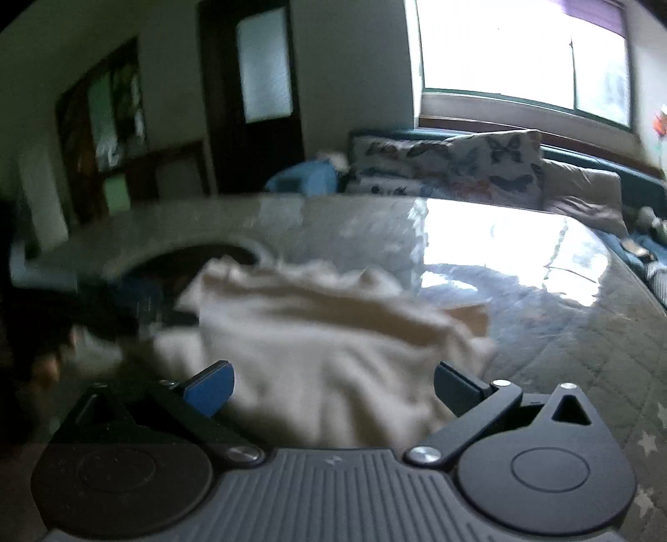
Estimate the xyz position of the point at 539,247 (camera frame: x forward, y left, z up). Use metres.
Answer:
(0.349, -0.276, 0.054)

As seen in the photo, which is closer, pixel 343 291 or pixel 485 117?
pixel 343 291

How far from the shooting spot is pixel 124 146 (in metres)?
2.037

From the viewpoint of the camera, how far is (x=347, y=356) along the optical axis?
0.184 metres

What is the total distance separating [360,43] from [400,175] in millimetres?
954

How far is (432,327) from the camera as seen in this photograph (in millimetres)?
194

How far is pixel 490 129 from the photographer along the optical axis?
1.790 metres

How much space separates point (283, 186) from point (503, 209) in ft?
3.510

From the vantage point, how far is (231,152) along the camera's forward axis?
2437mm

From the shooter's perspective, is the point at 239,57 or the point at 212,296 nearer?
the point at 212,296

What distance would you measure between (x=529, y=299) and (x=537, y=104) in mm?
2602

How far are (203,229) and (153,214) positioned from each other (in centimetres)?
26.4

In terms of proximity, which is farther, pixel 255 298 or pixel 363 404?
pixel 255 298

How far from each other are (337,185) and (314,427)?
65.35 inches

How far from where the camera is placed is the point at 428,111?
2098mm

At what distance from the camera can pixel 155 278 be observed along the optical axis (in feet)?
1.176

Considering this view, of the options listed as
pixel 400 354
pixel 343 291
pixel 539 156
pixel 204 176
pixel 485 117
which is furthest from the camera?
pixel 204 176

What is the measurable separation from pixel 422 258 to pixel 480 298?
0.093m

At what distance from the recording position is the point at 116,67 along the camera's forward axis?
2.052 m

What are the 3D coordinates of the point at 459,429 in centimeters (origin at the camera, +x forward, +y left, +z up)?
(6.4, -3.0, -3.3)

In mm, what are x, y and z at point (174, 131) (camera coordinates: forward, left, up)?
(2277, 1442, 1422)

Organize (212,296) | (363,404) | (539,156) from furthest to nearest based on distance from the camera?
(539,156) > (212,296) > (363,404)

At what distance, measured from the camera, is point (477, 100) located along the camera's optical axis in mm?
1919
